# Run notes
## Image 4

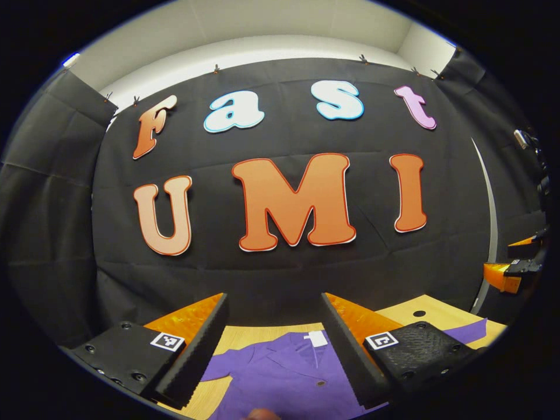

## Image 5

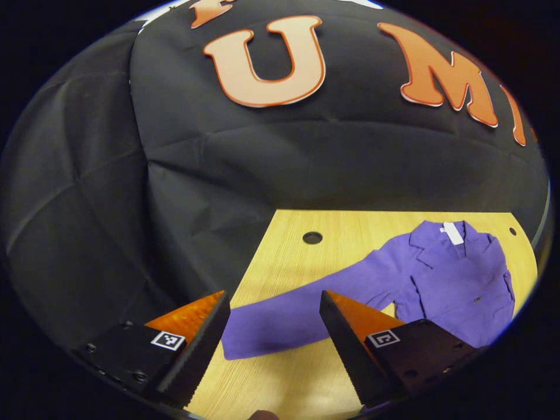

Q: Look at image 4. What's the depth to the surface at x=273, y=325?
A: The depth is 63.7 cm.
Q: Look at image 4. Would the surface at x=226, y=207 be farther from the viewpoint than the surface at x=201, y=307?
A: Yes.
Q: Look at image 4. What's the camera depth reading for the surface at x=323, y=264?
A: The camera is 61.6 cm from the surface at x=323, y=264.
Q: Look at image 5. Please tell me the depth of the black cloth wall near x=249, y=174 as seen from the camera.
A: Somewhere near 60.0 cm.
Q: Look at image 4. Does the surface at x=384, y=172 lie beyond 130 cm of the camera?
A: No.
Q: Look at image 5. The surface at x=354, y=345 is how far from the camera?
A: Around 7.0 cm.
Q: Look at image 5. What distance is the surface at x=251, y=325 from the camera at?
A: 29.6 cm from the camera.
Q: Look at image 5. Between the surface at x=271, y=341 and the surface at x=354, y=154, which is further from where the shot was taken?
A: Looks like the surface at x=354, y=154.
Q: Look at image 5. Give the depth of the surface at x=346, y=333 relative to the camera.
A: The depth is 8.3 cm.
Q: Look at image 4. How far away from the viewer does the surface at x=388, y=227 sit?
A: The depth is 59.1 cm.
